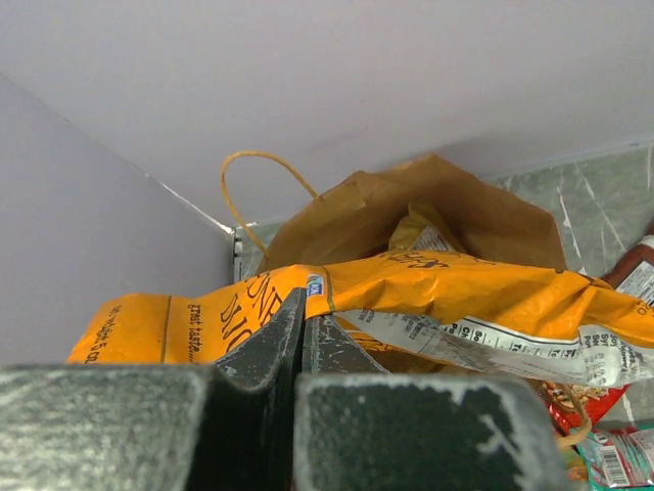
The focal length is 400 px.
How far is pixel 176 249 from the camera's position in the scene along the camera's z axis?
58.8 centimetres

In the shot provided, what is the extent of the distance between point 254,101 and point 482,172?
35.5 centimetres

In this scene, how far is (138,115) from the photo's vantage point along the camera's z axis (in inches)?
17.62

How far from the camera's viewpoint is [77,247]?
42.8 centimetres

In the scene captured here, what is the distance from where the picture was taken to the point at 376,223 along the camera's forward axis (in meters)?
0.439

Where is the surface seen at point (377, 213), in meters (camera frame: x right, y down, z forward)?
(0.055, -0.037, 0.426)

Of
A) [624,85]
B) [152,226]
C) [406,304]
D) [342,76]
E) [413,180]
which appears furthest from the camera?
[152,226]

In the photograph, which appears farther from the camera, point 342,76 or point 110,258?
point 110,258

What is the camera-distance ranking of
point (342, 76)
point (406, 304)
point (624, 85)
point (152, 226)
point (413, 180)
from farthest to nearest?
point (152, 226) > point (624, 85) > point (342, 76) > point (413, 180) > point (406, 304)

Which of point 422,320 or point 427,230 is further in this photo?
point 427,230

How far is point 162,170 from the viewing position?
1.810 feet

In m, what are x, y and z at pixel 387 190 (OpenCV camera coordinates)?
(0.062, -0.057, 0.400)

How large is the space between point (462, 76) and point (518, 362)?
0.377 metres

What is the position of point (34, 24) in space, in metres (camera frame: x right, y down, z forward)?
(-0.251, -0.192, 0.341)

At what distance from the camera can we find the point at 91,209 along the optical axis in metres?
0.454

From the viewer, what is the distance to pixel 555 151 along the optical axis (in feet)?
1.845

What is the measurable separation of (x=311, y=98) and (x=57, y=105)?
272 millimetres

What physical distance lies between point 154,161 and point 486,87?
1.381ft

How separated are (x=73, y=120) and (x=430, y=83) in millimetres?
399

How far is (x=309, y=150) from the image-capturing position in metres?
0.533

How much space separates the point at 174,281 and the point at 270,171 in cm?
20.9

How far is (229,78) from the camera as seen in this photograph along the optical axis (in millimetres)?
411

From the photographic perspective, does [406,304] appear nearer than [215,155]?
Yes
